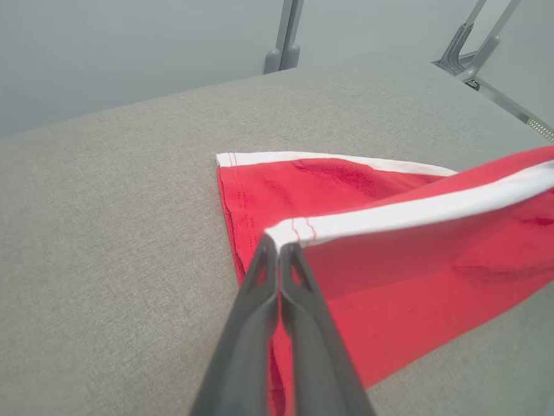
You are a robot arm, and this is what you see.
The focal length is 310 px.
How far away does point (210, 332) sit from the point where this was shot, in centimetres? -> ~21.1 cm
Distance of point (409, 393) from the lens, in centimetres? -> ~22.4 cm
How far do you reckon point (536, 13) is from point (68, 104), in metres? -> ~1.480 m
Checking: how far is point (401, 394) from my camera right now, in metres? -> ~0.222 m
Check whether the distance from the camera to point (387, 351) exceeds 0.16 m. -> Yes
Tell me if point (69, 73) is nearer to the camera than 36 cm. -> No
